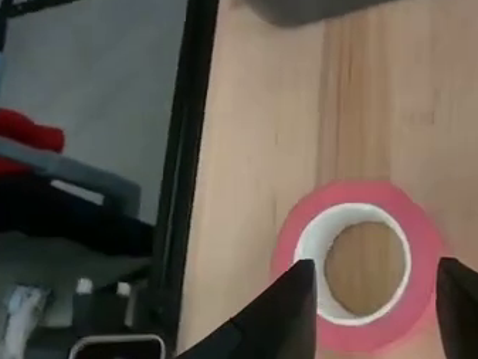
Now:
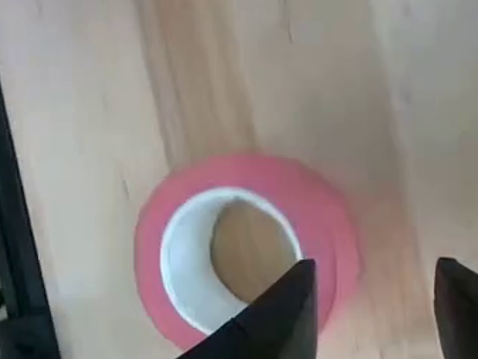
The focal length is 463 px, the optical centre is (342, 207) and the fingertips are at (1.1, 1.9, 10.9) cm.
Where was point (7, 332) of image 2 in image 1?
[145, 299]
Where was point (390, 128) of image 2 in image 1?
out of view
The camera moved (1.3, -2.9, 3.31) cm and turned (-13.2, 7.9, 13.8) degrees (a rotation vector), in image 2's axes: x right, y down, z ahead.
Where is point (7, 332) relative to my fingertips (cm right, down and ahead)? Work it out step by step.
Match in image 1: (145, 299)
Lens distortion: small
Without the rotation = (145, 299) rotated by (13.2, -7.9, -13.8) degrees = (89, 248)
Parallax in y = 248 - 332 = -84 px
Pixels from centre = 248 - 207 = 41 px
Depth = (focal length · move down - pixels from centre · move ahead) / parallax = (463 · (-2.9) - 41 · 3.31) / (-84) = (-1342.7 - 135.71) / (-84) = -1478.41 / (-84) = 17.6 cm
Right of the camera ≈ -12.9 cm
Down from the camera ≈ 4.8 cm
From the fingertips = (right, down, depth) - fingertips = (-12.9, 4.8, 17.6) - (1.1, 1.9, 10.9) = (-14.0, 2.9, 6.7) cm
If I closed now, would that point be between the fingertips? no
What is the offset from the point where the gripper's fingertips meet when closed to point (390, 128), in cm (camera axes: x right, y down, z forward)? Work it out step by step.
Match in image 1: out of view, so can't triangulate
Depth ≈ 13.2 cm
Right of the camera = (x - centre x) · depth / focal length = (390 - 342) · 13.2 / 463 = 1.4 cm
Down from the camera = (y - centre y) · depth / focal length = (128 - 207) · 13.2 / 463 = -2.3 cm
From the fingertips = (right, down, depth) - fingertips = (1.4, -2.3, 13.2) - (1.1, 1.9, 10.9) = (0.3, -4.2, 2.3) cm
If I closed now, would that point be between the fingertips? no
